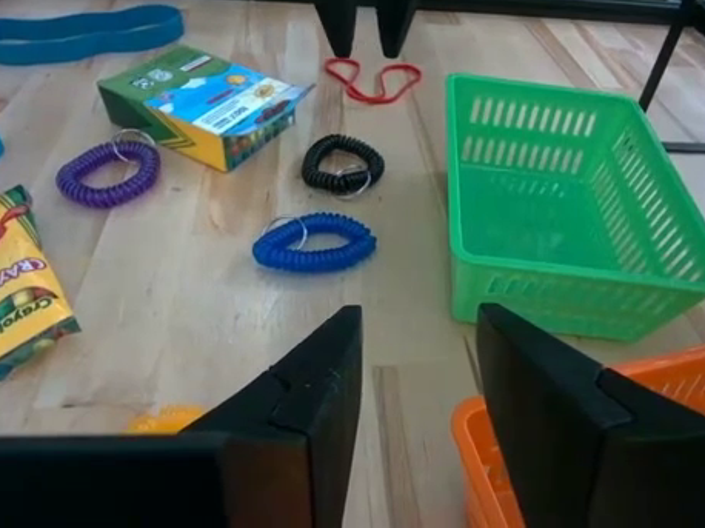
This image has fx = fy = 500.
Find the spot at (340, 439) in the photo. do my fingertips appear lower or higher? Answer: higher
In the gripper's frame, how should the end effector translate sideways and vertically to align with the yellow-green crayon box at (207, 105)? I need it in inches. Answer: left 4.6 inches, up 1.2 inches
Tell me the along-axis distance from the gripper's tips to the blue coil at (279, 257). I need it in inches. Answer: 5.1 inches
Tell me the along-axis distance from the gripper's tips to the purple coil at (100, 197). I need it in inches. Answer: 6.3 inches
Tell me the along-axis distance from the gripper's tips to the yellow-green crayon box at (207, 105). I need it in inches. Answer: 8.4 inches
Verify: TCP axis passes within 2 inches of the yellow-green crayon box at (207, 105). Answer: no
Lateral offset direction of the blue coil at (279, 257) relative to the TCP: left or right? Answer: left
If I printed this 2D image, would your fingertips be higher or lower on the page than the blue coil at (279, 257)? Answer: lower
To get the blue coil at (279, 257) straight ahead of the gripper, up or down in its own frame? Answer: down
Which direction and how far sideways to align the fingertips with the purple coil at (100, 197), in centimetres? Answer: left 16.1 centimetres
